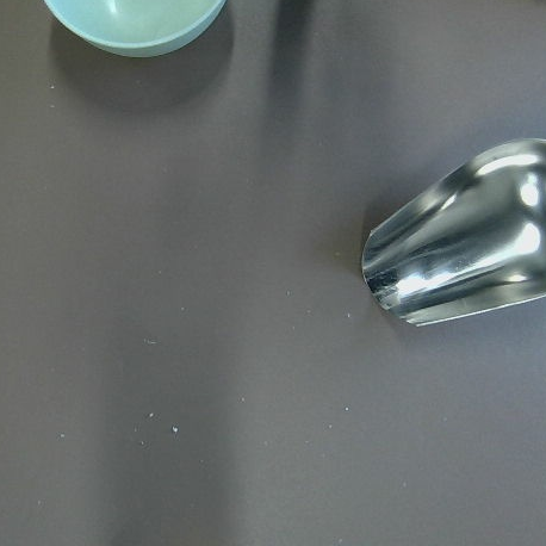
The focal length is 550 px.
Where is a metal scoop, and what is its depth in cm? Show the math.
Pixel: (486, 235)
Opposite edges: (467, 162), (500, 307)
Size in the image = √((500 - 467)² + (307 - 162)²) = 149 px
True size ≈ 9.8 cm
Distance from the camera = focal length × true size / size in the image = 550 × 9.8 / 149 = 36.2 cm
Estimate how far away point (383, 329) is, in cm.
37.6
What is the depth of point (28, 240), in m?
0.400
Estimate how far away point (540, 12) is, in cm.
38.4
